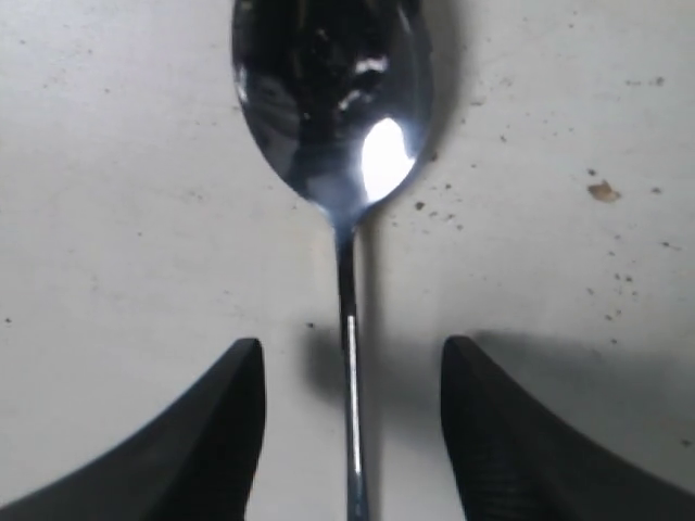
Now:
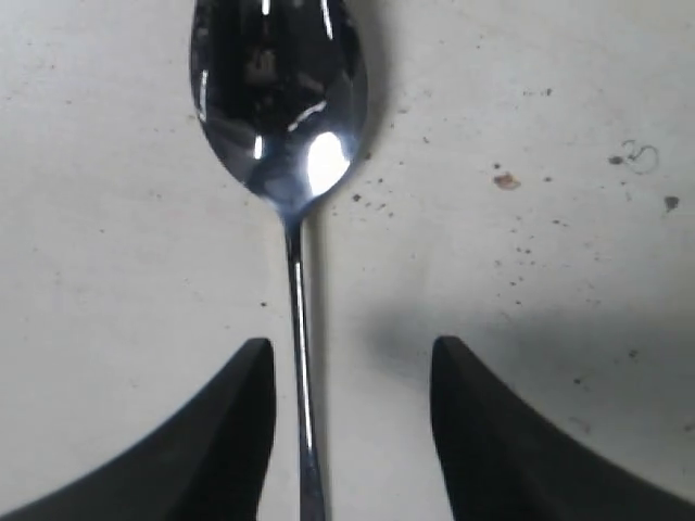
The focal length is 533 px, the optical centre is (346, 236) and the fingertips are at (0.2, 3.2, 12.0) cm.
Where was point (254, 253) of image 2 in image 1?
[301, 265]
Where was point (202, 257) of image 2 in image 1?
[243, 267]
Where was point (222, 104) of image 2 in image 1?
[265, 86]
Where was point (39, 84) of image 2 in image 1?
[76, 70]
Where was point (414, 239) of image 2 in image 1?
[486, 257]
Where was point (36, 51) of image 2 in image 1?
[73, 34]
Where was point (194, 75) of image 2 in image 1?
[236, 56]
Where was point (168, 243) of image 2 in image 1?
[208, 250]
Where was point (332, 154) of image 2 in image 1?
[392, 151]
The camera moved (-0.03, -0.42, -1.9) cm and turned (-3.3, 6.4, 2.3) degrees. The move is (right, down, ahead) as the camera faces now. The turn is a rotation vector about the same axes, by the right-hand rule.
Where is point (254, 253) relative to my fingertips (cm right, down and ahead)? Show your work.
Match in image 1: (301, 265)
Lens distortion: small
With the camera's turn undone = (301, 265) rotated by (3.3, -6.4, -2.3) degrees = (241, 237)
Shift in y = 237 − 253 = -16 px
Pixels from centre = 237 − 236 = 1 px
Depth = (focal length × move down − pixels from centre × move ahead) / shift = (533 × (-0.42) − 1 × (-1.9)) / (-16) = (-223.86 − (-1.9)) / (-16) = -221.96 / (-16) = 13.9 cm
Right of the camera = (x − centre x) × depth / focal length = (254 − 346) × 13.9 / 533 = -2.4 cm
Down from the camera = (y − centre y) × depth / focal length = (253 − 236) × 13.9 / 533 = 0.4 cm
Offset = (right, down, depth) − fingertips = (-2.4, 0.4, 13.9) − (0.2, 3.2, 12.0) = (-2.6, -2.8, 1.9) cm
If I closed now, would that point be between the fingertips? no
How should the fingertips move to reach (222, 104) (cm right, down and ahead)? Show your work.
Match in image 1: (265, 86)
Lens distortion: small
With the camera's turn undone = (265, 86) rotated by (3.3, -6.4, -2.3) degrees = (194, 53)
Shift in y = 53 − 104 = -51 px
Pixels from centre = 53 − 236 = -183 px
Depth = (focal length × move down − pixels from centre × move ahead) / shift = (533 × (-0.42) − (-183) × (-1.9)) / (-51) = (-223.86 − 347.7) / (-51) = -571.56 / (-51) = 11.2 cm
Right of the camera = (x − centre x) × depth / focal length = (222 − 346) × 11.2 / 533 = -2.6 cm
Down from the camera = (y − centre y) × depth / focal length = (104 − 236) × 11.2 / 533 = -2.8 cm
Offset = (right, down, depth) − fingertips = (-2.6, -2.8, 11.2) − (0.2, 3.2, 12.0) = (-2.8, -6.0, -0.8) cm
If I closed now, would that point be between the fingertips? no
